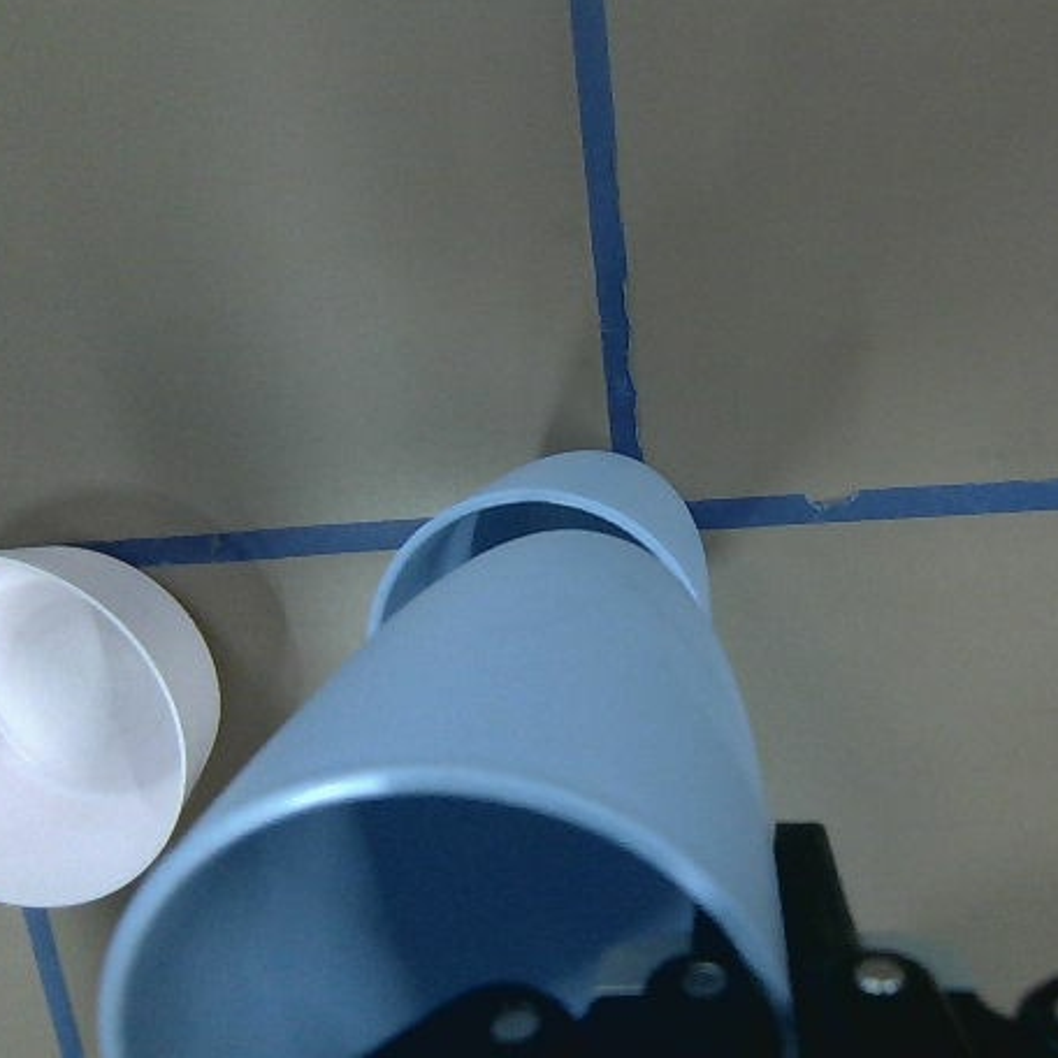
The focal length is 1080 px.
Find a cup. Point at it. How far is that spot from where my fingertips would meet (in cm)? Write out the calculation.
Where the fingertips would meet: pixel (759, 889), depth: about 16.0 cm
Cup: pixel (75, 674), depth: about 37.0 cm
Ahead = object depth - fingertip depth = 37.0 - 16.0 = 21.0 cm
Right of the fingertips: about -22.0 cm
Down from the fingertips: about 0.2 cm
Straight-line distance = sqrt(ahead^2 + right^2 + down^2) = sqrt(21.0^2 + (-22.0)^2 + 0.2^2) = 30.4 cm
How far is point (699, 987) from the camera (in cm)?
11.2
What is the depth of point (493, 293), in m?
0.329
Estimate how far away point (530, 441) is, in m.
0.338
